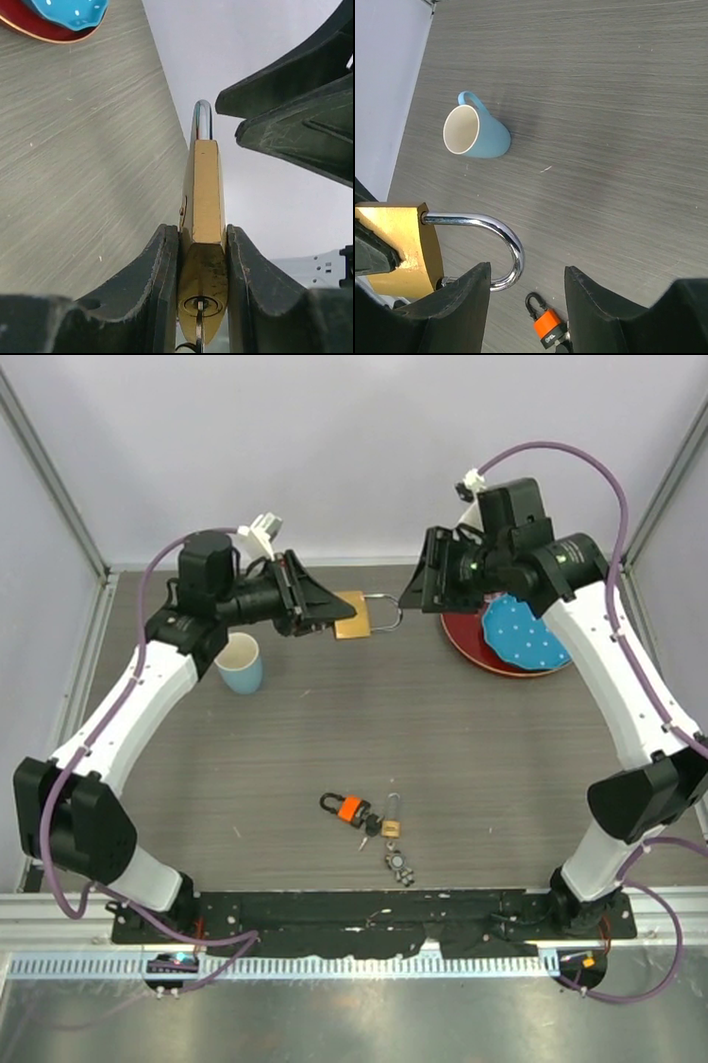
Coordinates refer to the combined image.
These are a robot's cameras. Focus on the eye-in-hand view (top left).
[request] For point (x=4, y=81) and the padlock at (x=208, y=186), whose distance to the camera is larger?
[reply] Point (x=4, y=81).
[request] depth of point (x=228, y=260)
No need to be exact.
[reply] 4 inches.
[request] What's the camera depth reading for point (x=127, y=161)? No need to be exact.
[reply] 25 inches.
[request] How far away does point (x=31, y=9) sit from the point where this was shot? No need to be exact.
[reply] 19 inches.
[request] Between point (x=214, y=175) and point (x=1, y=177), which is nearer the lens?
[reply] Point (x=214, y=175).
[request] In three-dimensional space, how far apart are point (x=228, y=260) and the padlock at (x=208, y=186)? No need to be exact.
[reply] 1 inch.
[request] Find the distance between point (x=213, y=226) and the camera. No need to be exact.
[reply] 4 inches.
